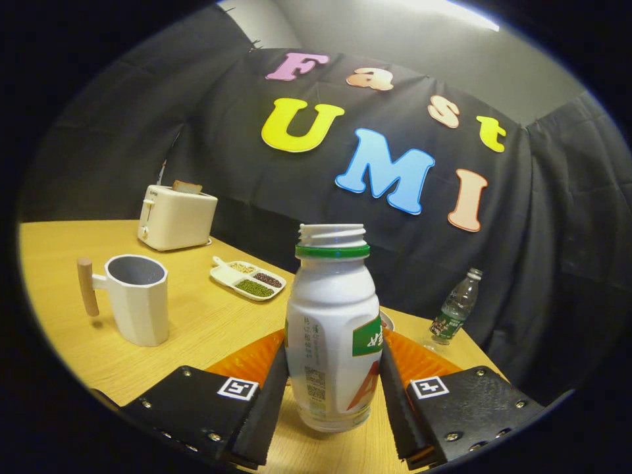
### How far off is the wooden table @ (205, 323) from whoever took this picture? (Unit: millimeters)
250

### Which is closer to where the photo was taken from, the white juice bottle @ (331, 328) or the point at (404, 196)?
white juice bottle @ (331, 328)

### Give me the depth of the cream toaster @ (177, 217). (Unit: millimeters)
437

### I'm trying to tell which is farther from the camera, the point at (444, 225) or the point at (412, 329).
point at (444, 225)

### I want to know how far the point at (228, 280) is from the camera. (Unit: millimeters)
404

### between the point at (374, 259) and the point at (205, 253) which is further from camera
point at (374, 259)

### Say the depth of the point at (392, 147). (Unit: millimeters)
706

